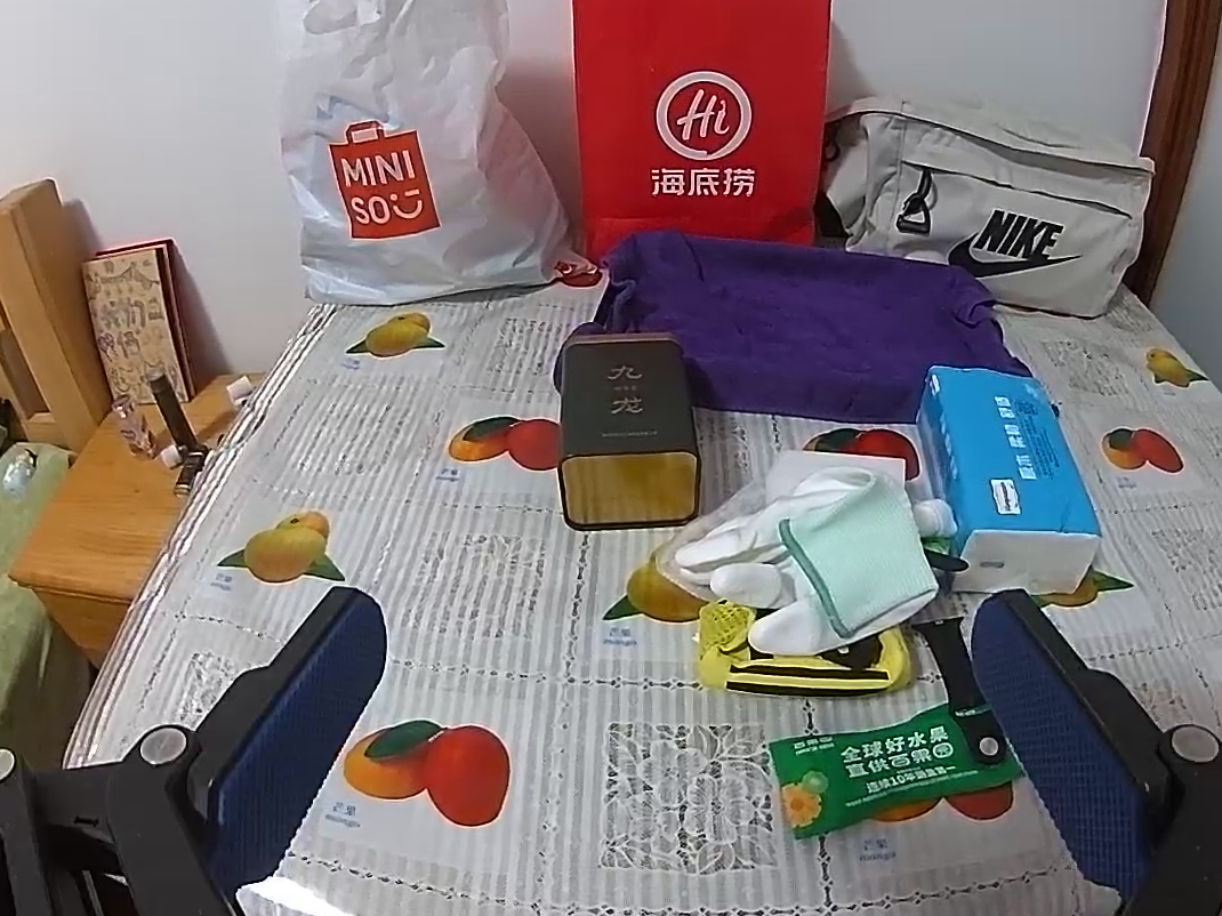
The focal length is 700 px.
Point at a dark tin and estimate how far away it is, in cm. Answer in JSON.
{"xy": [627, 441], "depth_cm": 39.5}
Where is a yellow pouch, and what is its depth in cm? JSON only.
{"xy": [808, 664], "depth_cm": 31.7}
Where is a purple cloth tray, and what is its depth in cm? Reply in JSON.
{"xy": [808, 321], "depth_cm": 61.2}
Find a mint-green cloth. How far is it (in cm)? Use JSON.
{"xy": [859, 555], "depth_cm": 32.5}
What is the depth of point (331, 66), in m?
0.46
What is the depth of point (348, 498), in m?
0.43
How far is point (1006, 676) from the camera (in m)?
0.10
